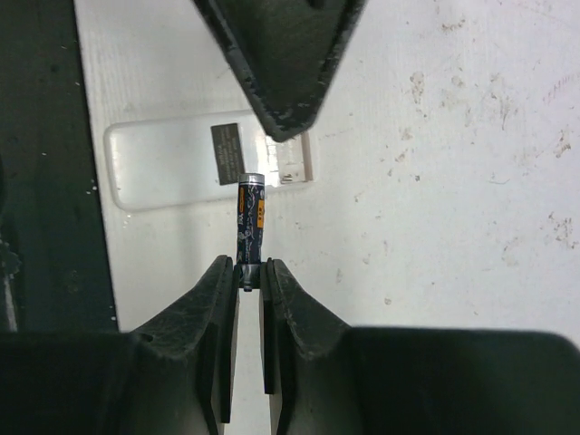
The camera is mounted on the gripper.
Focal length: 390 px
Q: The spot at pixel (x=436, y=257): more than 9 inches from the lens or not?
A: yes
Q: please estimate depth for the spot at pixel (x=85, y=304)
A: about 9.7 inches
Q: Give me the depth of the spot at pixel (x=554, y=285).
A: about 13.4 inches
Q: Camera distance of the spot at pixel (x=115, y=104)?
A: about 9.4 inches
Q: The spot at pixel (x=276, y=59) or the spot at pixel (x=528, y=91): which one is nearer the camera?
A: the spot at pixel (x=276, y=59)
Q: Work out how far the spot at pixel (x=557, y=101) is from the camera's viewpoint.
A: about 12.7 inches
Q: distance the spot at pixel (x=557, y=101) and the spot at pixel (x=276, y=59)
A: about 12.5 inches
